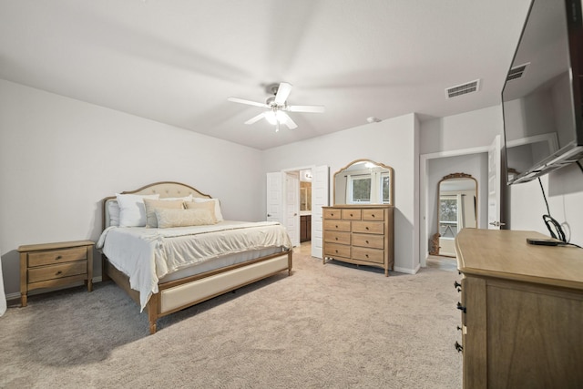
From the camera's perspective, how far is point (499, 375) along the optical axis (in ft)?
2.33

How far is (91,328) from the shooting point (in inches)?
79.6

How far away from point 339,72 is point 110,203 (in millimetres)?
3671

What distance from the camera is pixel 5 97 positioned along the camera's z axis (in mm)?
2680

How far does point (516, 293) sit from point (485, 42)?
2.36 meters

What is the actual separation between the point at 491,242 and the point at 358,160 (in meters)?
3.14

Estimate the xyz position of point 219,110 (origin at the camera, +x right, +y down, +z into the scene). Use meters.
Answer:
(-1.14, -1.31, 3.48)

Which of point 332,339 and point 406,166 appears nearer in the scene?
point 332,339

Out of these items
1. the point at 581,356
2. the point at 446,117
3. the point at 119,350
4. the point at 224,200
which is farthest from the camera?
the point at 224,200

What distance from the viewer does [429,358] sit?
163cm

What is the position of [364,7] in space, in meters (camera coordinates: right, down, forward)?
(0.55, -1.40, 1.66)

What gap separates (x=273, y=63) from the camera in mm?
2291

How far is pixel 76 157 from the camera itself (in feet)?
10.3

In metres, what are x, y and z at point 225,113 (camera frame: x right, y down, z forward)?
(-1.06, -1.31, 3.58)

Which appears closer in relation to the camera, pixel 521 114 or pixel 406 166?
pixel 521 114

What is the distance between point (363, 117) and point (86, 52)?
3.62 metres

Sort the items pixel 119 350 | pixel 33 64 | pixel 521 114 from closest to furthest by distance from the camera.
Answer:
pixel 521 114 < pixel 119 350 < pixel 33 64

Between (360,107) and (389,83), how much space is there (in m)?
0.71

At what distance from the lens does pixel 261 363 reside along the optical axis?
5.20 feet

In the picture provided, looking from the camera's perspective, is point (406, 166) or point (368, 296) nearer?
point (368, 296)

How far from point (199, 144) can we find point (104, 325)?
11.1ft

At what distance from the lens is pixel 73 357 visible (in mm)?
1639

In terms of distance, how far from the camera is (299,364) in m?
1.57
